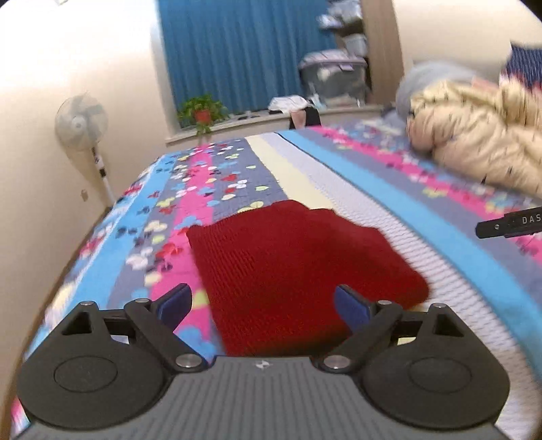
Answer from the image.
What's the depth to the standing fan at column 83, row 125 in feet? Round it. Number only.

4

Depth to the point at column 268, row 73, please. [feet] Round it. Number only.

7

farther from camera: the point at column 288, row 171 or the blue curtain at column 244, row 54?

blue curtain at column 244, row 54

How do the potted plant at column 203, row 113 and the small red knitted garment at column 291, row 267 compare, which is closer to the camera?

small red knitted garment

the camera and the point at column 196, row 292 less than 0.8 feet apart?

no

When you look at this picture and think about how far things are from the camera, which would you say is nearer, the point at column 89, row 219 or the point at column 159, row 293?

point at column 159, row 293

